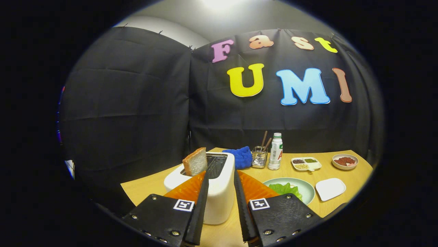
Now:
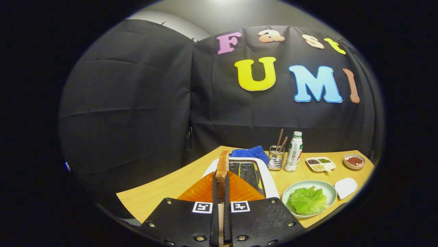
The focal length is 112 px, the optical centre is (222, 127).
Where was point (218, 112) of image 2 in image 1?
[213, 116]
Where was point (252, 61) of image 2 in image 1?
[242, 68]
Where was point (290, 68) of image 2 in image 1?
[277, 73]
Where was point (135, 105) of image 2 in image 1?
[139, 111]
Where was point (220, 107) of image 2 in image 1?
[215, 112]
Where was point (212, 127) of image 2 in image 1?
[208, 130]
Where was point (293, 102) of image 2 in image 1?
[280, 105]
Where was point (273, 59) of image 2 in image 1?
[262, 65]
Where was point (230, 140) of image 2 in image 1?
[223, 142]
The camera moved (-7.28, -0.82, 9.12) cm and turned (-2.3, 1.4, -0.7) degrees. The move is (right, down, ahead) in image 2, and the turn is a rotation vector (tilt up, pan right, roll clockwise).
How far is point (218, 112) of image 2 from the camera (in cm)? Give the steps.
In image 1: (213, 116)
Lens distortion: small
With the camera's turn undone = (213, 116) rotated by (2.3, -1.4, 0.7) degrees = (210, 111)
Shift in x = 210 − 218 = -8 px, too small to triangulate
Estimated depth ≈ 91.0 cm
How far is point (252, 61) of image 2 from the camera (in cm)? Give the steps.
In image 1: (242, 68)
Lens distortion: too large to triangulate
Estimated depth ≈ 72.0 cm
